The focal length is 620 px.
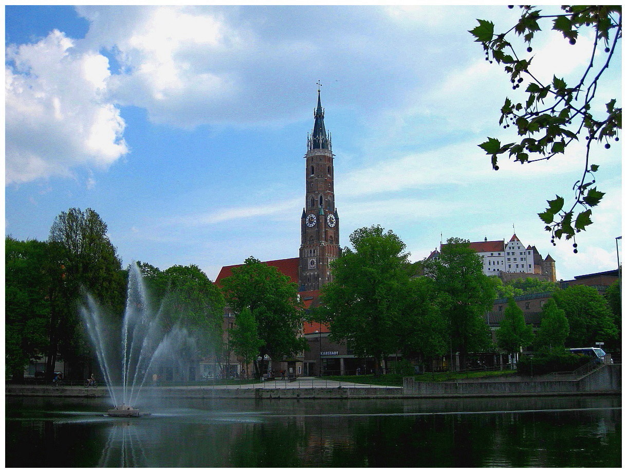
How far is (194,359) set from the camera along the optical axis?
223 feet

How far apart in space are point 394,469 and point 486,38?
539 inches

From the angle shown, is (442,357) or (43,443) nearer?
(43,443)

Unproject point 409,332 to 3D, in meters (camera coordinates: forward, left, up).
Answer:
(63.22, -9.81, -9.81)

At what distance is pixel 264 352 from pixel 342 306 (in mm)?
15803

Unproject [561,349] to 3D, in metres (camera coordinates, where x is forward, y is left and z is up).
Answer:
(62.53, -25.10, -11.47)

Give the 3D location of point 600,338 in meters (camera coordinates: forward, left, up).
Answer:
(78.56, -36.44, -12.98)

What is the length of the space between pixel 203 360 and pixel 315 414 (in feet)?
143

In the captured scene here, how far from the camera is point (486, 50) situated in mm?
7281

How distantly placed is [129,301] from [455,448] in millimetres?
51878

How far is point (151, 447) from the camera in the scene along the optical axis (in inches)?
952

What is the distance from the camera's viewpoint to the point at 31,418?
36000mm

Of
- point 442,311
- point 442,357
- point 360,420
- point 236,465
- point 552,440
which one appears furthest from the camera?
point 442,357

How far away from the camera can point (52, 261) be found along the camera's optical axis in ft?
216

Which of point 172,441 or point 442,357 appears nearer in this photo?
point 172,441

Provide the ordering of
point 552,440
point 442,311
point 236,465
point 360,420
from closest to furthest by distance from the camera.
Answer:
1. point 236,465
2. point 552,440
3. point 360,420
4. point 442,311

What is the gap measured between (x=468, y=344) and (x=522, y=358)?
17.7ft

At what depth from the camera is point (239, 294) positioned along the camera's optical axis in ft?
257

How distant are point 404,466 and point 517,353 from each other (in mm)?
60949

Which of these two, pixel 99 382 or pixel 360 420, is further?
pixel 99 382

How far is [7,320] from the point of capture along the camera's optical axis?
61.6m

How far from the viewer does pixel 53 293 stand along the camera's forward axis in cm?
6612

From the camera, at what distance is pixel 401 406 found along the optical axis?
43969mm
